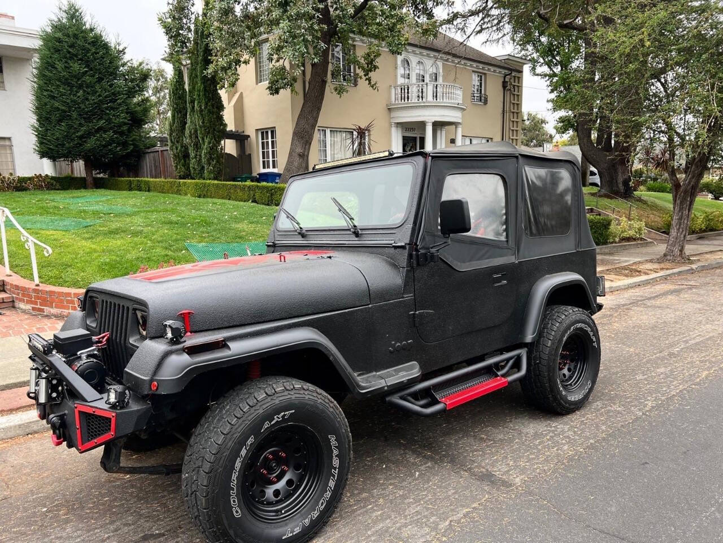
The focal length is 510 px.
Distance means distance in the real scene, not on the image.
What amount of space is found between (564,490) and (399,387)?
112 centimetres

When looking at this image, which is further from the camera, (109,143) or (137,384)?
(109,143)

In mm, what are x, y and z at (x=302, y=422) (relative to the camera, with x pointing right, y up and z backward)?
(-287, -733, -2465)

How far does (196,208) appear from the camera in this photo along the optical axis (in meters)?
12.8

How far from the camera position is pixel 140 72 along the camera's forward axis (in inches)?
798

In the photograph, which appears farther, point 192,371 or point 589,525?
point 589,525

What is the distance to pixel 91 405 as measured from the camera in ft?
7.31

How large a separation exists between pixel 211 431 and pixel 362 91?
65.8ft

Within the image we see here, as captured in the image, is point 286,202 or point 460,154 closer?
point 460,154

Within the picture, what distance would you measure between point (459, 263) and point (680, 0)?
9.80 m

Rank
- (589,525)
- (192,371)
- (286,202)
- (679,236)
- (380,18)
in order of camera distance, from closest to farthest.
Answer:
(192,371) → (589,525) → (286,202) → (679,236) → (380,18)

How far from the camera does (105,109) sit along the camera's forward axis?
63.5 feet

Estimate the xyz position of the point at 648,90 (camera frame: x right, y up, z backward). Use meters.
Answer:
(5.98, 3.78, -10.55)

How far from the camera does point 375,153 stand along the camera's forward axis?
11.7 feet

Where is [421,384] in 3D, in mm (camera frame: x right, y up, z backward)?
(373, -699, -3139)

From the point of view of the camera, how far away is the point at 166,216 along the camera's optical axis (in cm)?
1119

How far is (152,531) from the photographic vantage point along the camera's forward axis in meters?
2.63

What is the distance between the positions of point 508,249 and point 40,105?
2109 cm

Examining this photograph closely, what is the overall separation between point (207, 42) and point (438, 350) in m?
17.5

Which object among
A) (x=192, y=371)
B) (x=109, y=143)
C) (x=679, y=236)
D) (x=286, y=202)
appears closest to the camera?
(x=192, y=371)

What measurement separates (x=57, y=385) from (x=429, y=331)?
2045mm

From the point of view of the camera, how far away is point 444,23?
16.9 meters

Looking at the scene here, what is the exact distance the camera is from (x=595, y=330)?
4188mm
